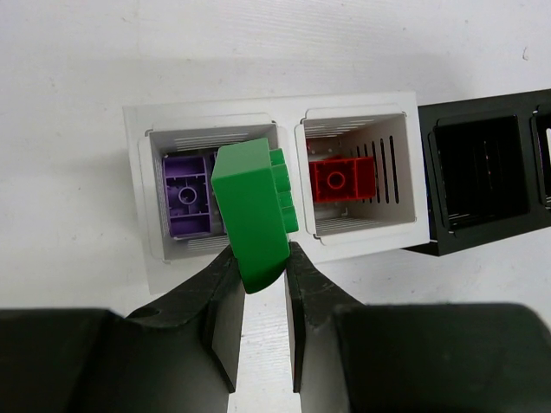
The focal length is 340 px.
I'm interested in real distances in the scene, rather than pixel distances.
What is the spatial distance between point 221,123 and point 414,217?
144 millimetres

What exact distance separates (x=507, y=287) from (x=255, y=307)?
319mm

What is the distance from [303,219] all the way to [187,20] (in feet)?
0.772

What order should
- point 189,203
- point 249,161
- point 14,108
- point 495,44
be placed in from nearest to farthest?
point 249,161
point 189,203
point 14,108
point 495,44

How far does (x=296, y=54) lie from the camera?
1.136 ft

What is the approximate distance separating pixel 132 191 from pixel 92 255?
0.219 ft

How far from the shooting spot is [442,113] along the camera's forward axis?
0.237 m

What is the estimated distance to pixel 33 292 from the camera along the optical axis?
290mm

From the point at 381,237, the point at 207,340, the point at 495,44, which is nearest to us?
the point at 207,340

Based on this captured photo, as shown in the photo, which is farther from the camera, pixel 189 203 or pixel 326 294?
pixel 189 203

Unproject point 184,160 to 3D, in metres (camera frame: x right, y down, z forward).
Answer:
(-0.070, -0.036, 0.264)

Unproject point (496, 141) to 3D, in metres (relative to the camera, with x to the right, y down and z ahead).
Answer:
(0.180, -0.053, 0.272)

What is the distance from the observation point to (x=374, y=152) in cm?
27.5

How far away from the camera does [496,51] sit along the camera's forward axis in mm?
408

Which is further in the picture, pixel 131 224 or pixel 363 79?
pixel 363 79

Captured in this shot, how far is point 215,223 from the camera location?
0.870 ft

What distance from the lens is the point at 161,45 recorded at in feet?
1.031

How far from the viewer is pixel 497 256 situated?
41.1cm

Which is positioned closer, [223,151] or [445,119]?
[223,151]

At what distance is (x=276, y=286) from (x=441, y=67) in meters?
0.311

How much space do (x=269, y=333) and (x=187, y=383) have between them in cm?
29.4

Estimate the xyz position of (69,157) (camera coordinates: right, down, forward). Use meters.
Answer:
(-0.180, -0.043, 0.296)

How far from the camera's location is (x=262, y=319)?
0.339m
